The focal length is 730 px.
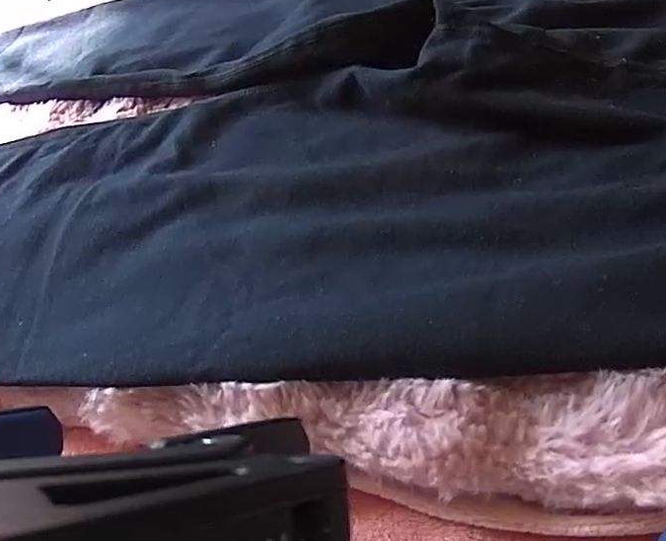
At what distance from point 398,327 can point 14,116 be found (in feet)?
1.286

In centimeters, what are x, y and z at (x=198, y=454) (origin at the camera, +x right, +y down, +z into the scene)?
(-2.0, 2.7, 10.7)

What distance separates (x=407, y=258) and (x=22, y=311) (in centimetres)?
19.3

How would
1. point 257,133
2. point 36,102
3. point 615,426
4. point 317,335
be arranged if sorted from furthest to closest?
point 36,102 → point 257,133 → point 317,335 → point 615,426

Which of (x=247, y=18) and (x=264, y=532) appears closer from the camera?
(x=264, y=532)

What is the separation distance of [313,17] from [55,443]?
363 millimetres

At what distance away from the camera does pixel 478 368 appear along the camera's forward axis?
226 mm

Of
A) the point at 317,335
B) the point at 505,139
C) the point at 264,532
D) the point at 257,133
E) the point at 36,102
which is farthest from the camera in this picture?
the point at 36,102

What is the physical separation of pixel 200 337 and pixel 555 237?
0.453 feet

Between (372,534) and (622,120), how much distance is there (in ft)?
0.663

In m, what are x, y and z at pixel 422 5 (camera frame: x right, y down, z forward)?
(0.042, -0.137, 0.364)

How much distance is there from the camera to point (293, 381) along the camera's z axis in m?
0.250

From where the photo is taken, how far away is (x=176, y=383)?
0.271 meters

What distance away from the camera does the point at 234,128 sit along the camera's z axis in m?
0.391

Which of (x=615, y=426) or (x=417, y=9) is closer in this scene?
(x=615, y=426)

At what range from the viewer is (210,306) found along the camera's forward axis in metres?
0.293

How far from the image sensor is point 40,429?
0.587 feet

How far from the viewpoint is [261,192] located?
336 millimetres

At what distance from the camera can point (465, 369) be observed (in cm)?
22.7

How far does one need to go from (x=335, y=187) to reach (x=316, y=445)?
0.404 ft

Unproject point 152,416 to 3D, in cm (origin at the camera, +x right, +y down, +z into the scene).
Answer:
(-7.1, 5.4, 27.8)

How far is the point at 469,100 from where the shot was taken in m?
0.330

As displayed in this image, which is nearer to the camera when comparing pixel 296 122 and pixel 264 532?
pixel 264 532
